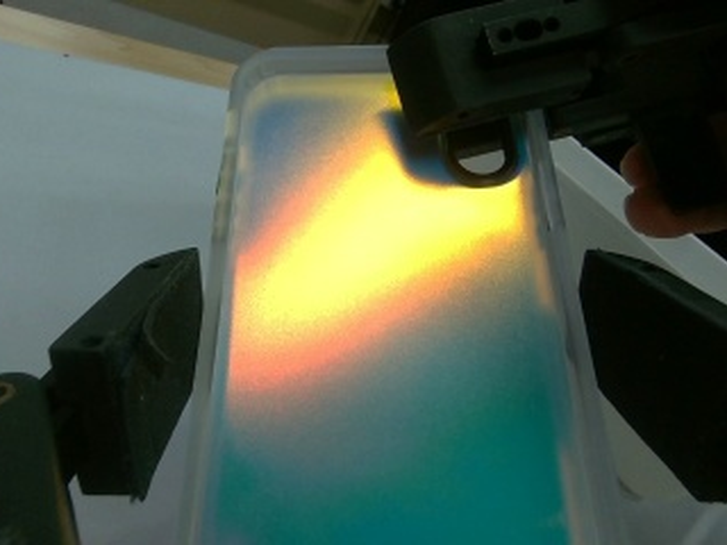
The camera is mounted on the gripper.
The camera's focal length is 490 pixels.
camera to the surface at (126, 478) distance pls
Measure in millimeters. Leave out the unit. 66
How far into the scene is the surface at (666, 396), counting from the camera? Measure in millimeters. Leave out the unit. 76
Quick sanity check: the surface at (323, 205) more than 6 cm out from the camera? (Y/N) Y
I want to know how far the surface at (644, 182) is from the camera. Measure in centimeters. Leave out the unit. 14.5
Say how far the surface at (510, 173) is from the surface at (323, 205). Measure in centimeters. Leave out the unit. 3.8
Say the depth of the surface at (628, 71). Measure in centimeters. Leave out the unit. 10.9
